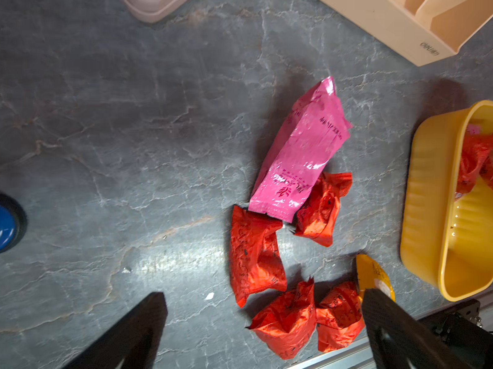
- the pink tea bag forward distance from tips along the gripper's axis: 4.4 inches
